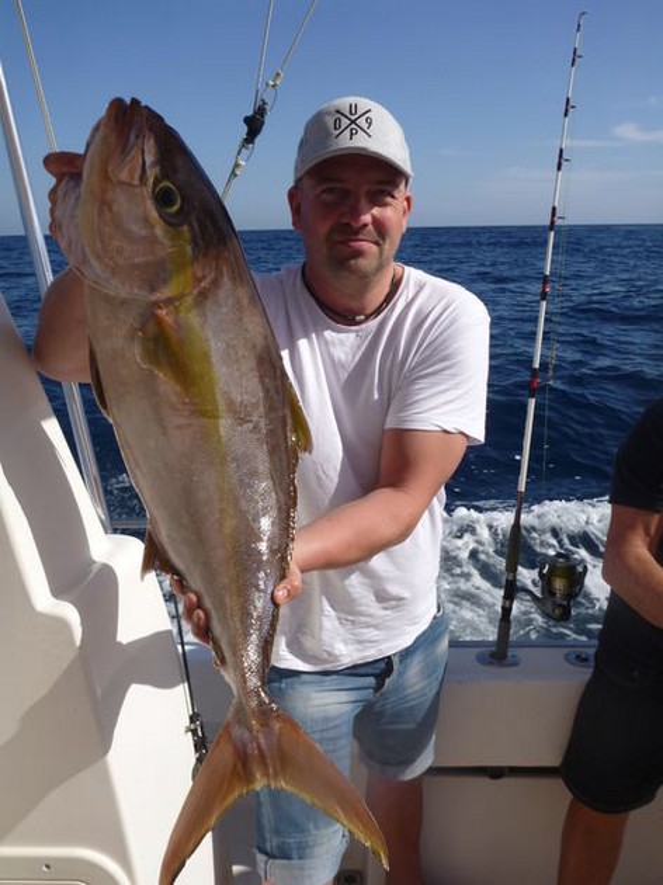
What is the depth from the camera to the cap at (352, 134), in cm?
103.5
